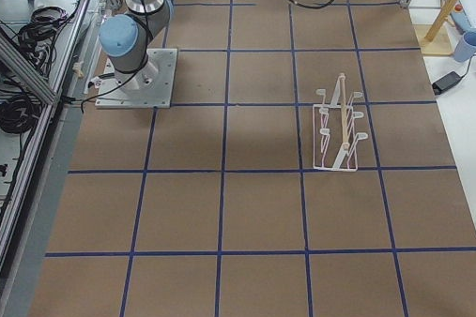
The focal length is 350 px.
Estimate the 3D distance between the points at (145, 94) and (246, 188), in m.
0.485
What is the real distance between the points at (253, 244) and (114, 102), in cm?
66.1
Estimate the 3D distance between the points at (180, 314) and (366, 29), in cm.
114.8
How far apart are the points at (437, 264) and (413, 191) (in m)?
0.203
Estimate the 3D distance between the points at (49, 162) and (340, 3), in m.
1.764
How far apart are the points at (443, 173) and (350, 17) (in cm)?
69.3
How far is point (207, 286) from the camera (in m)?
0.906
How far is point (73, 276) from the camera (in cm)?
91.6
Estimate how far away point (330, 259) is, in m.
0.934
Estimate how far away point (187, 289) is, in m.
0.904
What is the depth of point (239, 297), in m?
0.890
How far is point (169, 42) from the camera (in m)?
1.318
